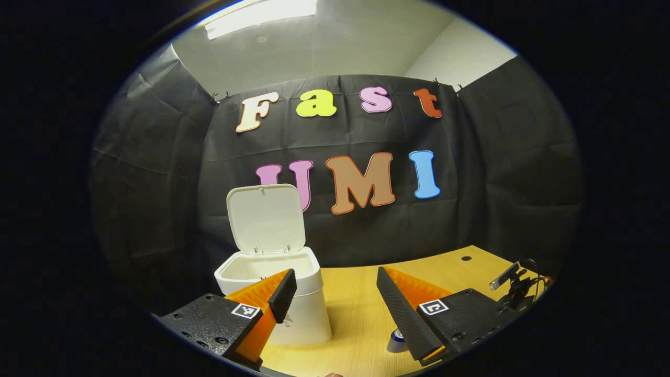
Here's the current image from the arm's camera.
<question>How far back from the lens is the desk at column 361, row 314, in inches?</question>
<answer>13.8 in</answer>
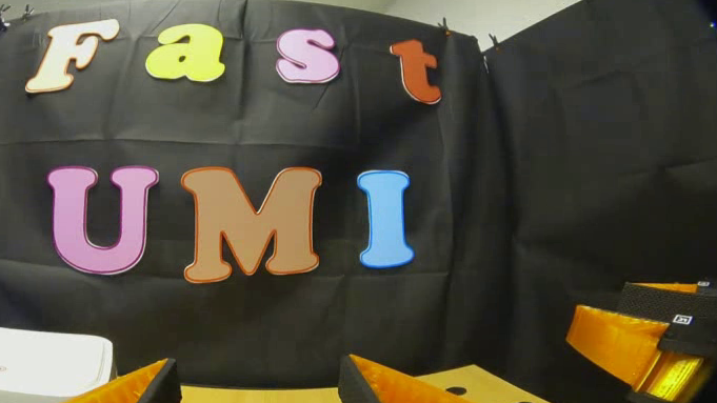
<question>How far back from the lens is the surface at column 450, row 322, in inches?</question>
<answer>32.6 in</answer>
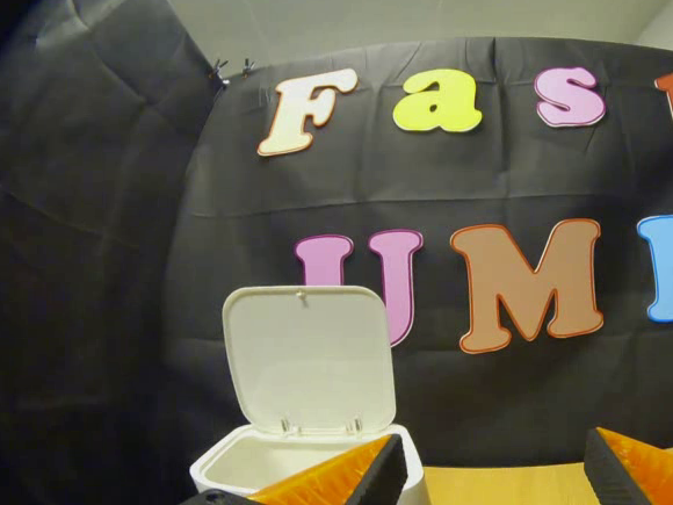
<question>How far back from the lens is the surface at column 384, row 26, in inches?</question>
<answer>72.8 in</answer>
